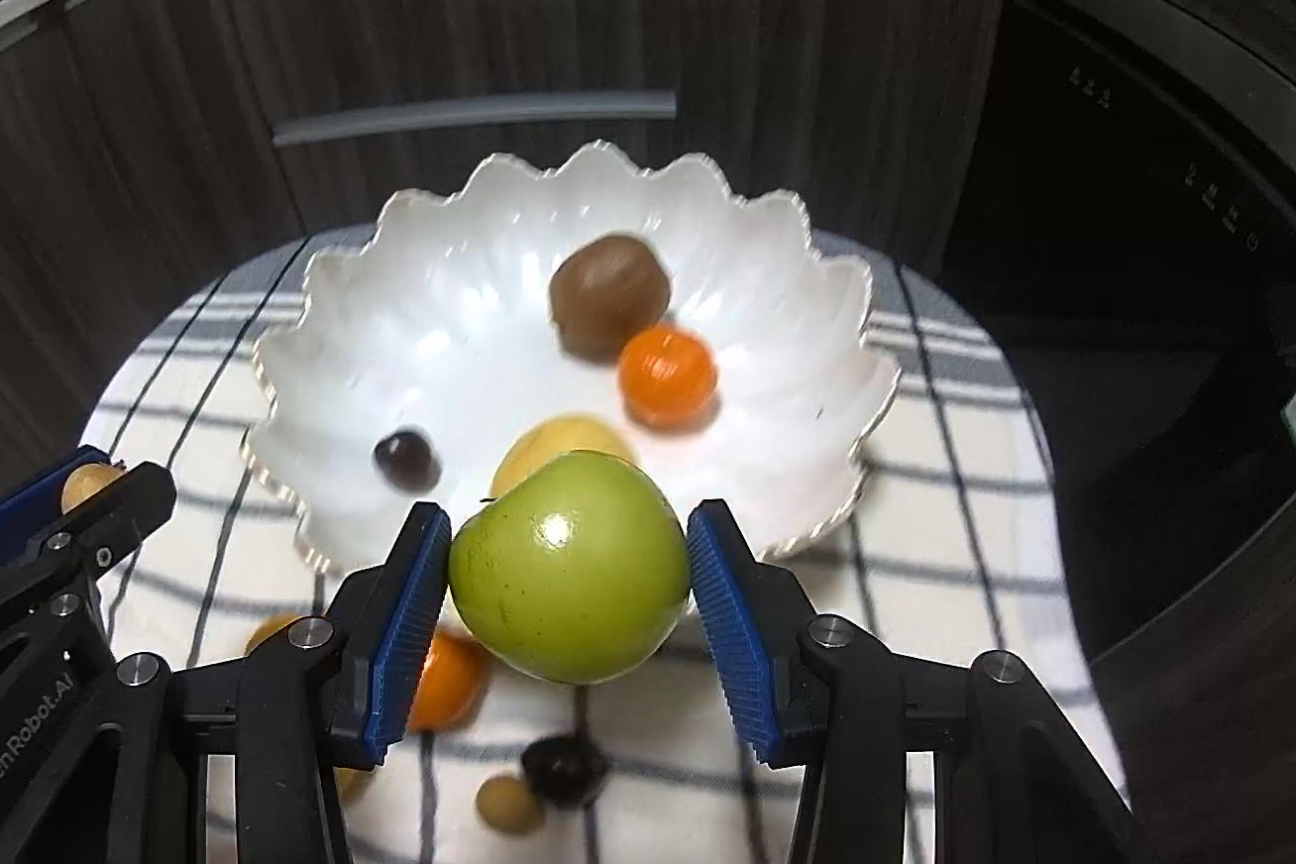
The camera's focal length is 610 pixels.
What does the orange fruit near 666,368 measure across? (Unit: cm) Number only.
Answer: 4.5
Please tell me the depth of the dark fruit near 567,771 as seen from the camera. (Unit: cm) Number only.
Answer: 17.2
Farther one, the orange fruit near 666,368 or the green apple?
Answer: orange fruit
